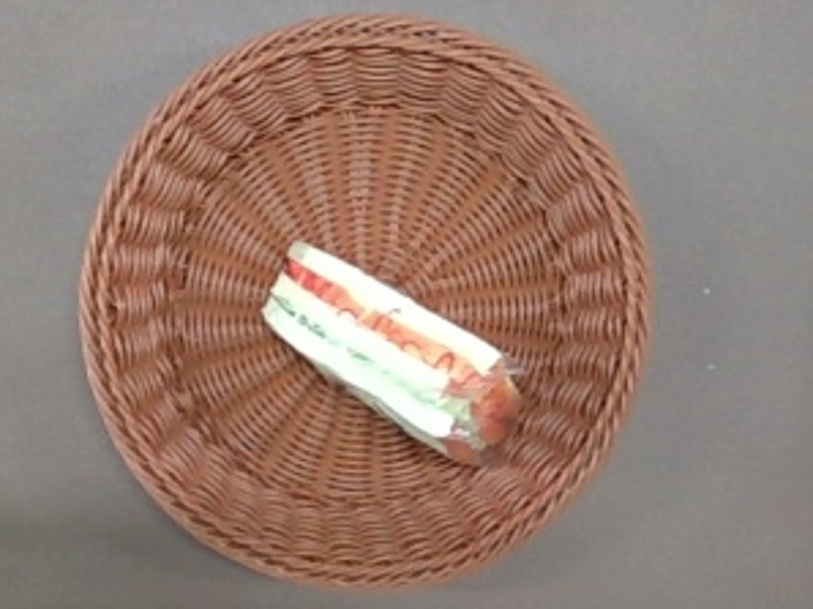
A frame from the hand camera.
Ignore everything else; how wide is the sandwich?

Roughly 5.6 cm.

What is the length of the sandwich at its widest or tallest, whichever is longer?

Roughly 14.3 cm.

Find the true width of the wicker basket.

Roughly 29.0 cm.

